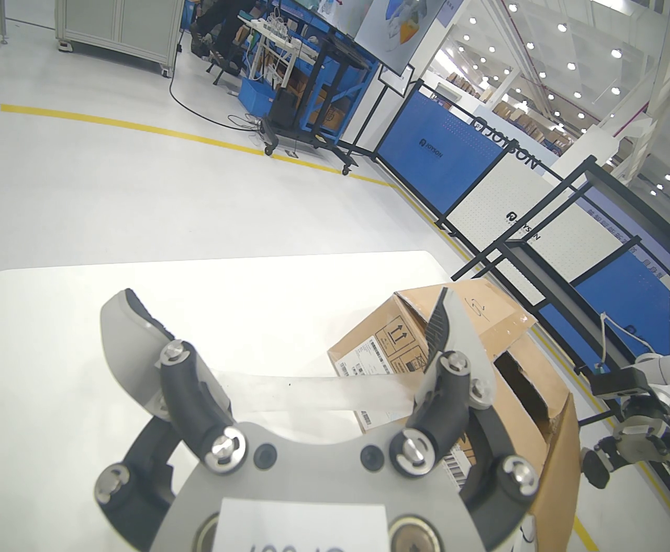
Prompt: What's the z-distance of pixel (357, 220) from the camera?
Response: about 2244 millimetres

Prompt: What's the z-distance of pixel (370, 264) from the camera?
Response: about 632 millimetres

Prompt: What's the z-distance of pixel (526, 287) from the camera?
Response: about 2684 millimetres

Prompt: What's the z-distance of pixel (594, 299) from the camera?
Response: about 2169 millimetres

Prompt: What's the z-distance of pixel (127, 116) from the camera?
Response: about 1702 millimetres

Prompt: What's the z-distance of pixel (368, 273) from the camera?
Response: about 603 millimetres

